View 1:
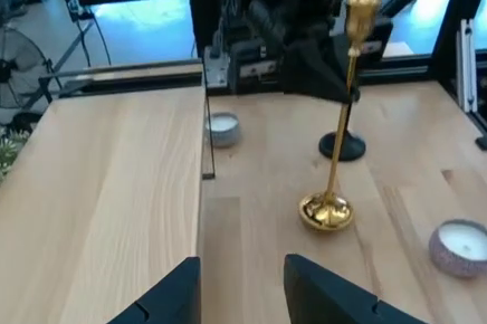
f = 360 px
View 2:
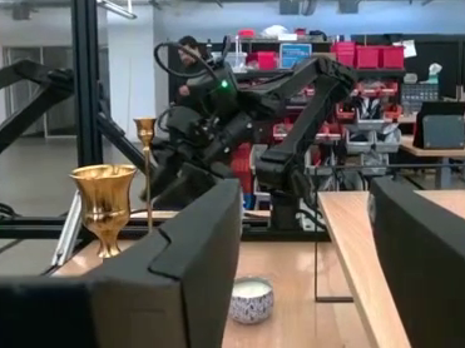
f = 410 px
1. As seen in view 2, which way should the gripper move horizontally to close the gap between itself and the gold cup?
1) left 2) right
1)
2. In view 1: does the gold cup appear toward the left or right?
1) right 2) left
1)
